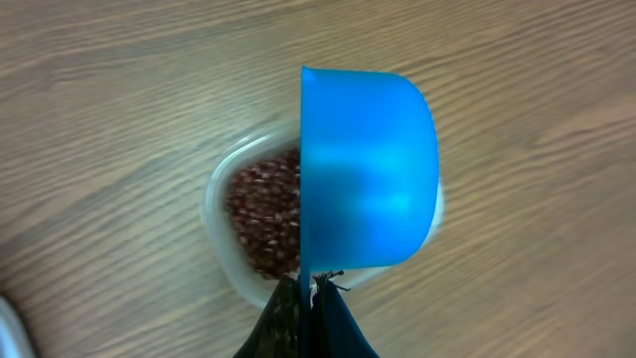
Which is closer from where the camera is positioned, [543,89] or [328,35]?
[328,35]

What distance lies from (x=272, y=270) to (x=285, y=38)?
202 millimetres

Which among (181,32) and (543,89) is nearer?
(181,32)

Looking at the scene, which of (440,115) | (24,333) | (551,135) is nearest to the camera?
(24,333)

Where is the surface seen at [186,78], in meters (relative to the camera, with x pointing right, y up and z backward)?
(-0.109, 0.083, -0.270)

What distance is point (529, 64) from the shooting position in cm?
34.6

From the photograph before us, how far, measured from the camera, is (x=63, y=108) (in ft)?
0.82

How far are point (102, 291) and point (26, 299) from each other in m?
0.05

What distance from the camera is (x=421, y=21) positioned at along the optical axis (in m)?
0.32

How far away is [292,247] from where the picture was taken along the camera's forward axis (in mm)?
245

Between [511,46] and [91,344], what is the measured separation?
18.74 inches

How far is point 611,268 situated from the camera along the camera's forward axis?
351 mm

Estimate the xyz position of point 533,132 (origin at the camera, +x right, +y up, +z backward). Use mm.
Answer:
(233, 47, -341)

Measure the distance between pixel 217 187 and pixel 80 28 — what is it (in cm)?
18.6

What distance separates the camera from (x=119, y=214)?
25.3 cm

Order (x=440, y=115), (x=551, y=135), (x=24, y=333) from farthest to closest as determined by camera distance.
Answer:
(x=551, y=135) > (x=440, y=115) > (x=24, y=333)

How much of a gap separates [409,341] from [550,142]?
25.6 cm

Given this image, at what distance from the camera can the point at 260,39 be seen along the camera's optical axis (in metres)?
0.29

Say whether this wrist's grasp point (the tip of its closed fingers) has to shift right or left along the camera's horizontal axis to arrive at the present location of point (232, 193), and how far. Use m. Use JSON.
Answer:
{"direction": "left", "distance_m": 0.059}

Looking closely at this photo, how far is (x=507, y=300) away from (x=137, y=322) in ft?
1.12

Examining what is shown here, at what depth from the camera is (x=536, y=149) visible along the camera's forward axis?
1.118ft

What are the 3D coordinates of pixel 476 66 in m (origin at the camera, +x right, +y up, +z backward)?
(0.167, 0.115, -0.332)

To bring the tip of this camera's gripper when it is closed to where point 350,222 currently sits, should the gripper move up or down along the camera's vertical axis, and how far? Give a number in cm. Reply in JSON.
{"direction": "up", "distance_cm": 2.2}

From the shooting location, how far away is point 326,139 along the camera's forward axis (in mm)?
91

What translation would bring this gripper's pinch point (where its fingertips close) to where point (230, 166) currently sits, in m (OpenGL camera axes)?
(-0.053, 0.042, -0.109)

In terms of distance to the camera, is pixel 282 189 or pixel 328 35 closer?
pixel 282 189

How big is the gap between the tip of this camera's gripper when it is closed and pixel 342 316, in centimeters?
2.8
